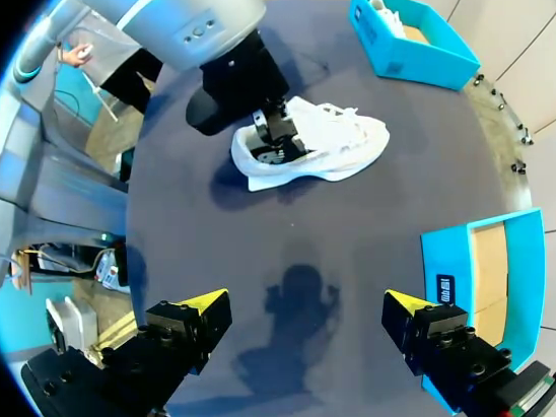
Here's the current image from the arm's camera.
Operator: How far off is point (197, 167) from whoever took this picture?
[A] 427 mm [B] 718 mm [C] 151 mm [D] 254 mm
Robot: A
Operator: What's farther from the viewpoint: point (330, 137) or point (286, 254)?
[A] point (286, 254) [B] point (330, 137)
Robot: A
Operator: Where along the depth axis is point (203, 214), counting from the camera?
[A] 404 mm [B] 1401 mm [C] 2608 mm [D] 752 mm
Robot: A
